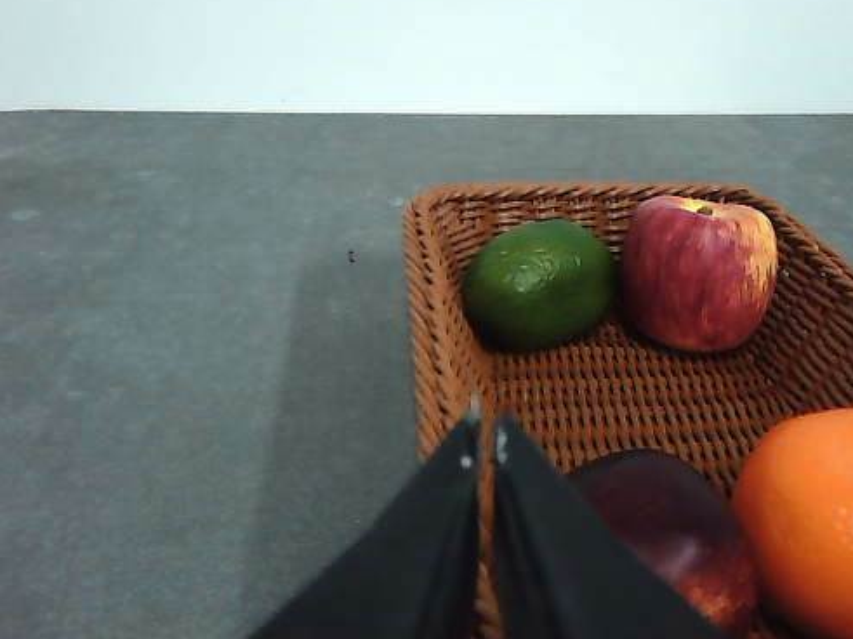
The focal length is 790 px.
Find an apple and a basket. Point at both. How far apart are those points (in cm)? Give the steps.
Apple: at (700, 261), depth ~ 34.4 cm
Basket: at (831, 346), depth ~ 33.8 cm
Gap in the image plane ~ 6.5 cm
Depth gap = 34.4 - 33.8 = 0.6 cm
Straight-line distance = sqrt(gap in the image plane**2 + depth gap**2) = sqrt(6.5**2 + 0.6**2) = 6.5 cm
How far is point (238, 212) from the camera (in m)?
0.527
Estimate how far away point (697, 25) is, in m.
0.728
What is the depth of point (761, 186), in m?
0.608
